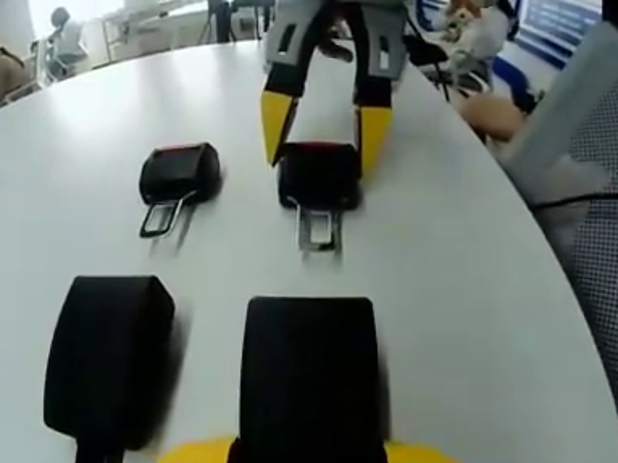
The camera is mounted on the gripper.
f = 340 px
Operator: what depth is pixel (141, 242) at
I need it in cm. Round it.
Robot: about 19 cm
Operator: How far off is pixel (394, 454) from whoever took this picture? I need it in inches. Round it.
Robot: about 3 in
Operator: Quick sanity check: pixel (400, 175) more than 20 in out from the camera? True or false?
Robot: false
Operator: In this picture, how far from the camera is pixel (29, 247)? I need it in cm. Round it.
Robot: about 19 cm
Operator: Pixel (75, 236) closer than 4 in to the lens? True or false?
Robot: false
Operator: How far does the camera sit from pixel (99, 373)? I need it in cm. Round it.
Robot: about 10 cm
